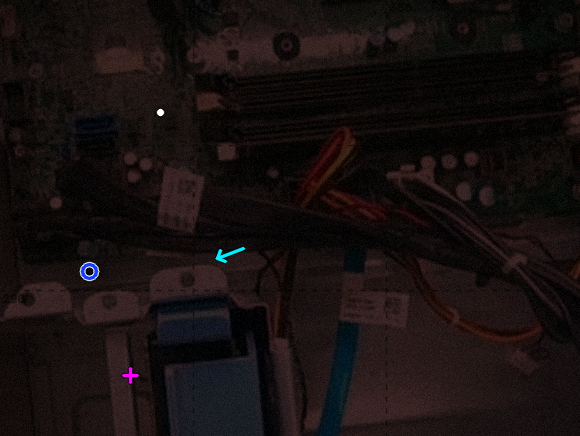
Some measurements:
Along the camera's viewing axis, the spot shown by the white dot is 0.308 metres out.
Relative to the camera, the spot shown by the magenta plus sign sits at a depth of 0.166 metres.
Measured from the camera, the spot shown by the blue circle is 0.311 metres away.
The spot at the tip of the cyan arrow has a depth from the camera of 0.312 metres.
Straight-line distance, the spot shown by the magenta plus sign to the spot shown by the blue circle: 0.153 metres.
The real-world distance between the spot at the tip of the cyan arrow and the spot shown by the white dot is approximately 0.066 metres.
